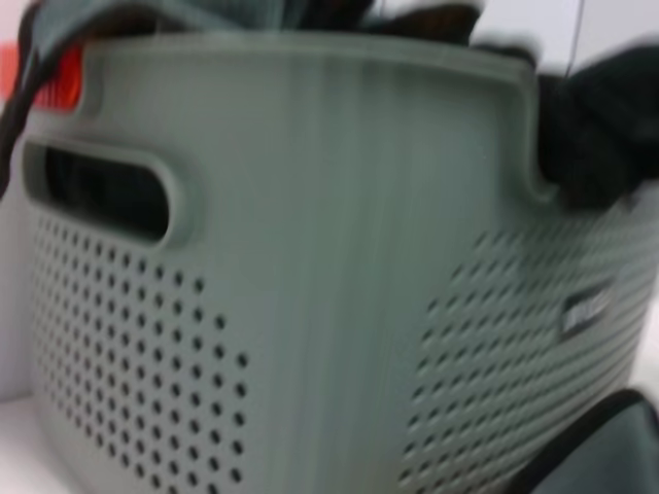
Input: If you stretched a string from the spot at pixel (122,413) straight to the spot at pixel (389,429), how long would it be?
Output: Roughly 0.114 m
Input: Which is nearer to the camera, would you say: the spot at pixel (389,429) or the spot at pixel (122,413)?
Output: The spot at pixel (389,429)
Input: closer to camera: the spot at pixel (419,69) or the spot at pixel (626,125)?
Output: The spot at pixel (419,69)
